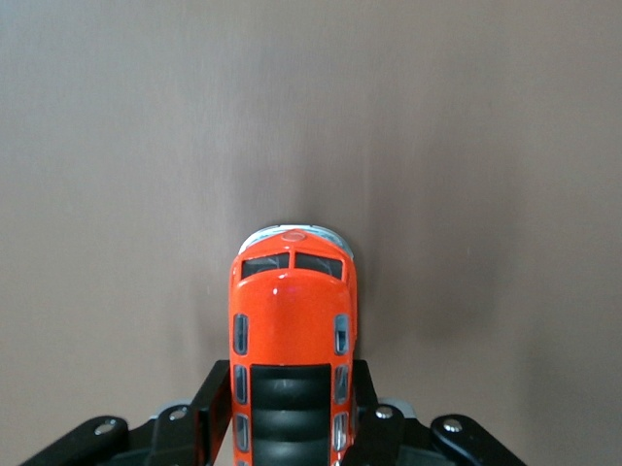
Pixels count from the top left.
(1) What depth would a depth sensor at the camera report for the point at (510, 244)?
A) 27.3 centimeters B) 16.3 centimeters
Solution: B) 16.3 centimeters
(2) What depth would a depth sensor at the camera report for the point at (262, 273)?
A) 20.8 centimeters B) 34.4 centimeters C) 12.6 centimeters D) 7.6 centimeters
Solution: C) 12.6 centimeters
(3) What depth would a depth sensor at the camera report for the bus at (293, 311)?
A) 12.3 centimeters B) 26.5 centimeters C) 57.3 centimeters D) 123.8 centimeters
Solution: A) 12.3 centimeters
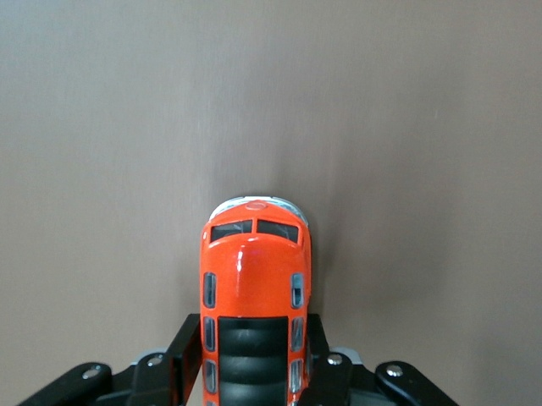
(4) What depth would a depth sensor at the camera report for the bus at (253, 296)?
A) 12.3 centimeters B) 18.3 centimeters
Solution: A) 12.3 centimeters
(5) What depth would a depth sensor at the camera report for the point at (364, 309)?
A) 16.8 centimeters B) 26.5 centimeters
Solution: A) 16.8 centimeters
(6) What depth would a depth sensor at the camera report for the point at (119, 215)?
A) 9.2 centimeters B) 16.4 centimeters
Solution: B) 16.4 centimeters
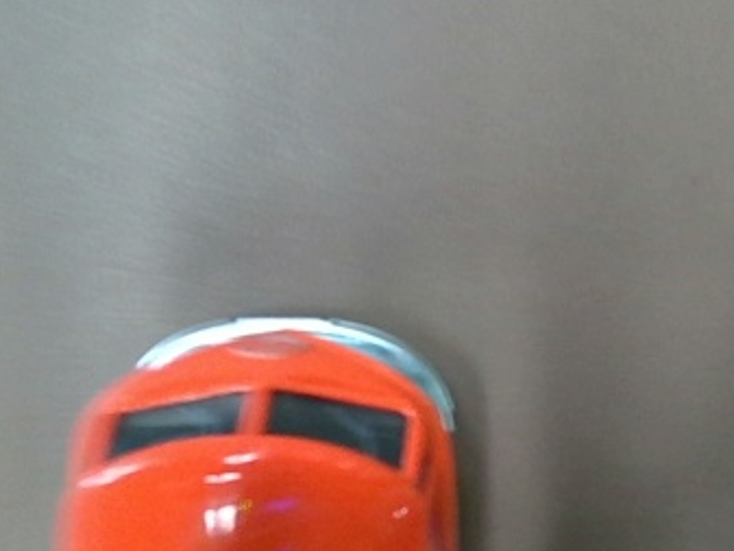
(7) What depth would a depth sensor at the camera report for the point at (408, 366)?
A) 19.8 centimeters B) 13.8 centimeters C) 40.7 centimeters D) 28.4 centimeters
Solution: B) 13.8 centimeters
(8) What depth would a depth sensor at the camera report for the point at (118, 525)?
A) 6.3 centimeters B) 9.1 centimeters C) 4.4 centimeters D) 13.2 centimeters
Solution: B) 9.1 centimeters
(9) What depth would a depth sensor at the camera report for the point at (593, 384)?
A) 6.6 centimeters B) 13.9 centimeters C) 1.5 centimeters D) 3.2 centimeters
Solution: B) 13.9 centimeters
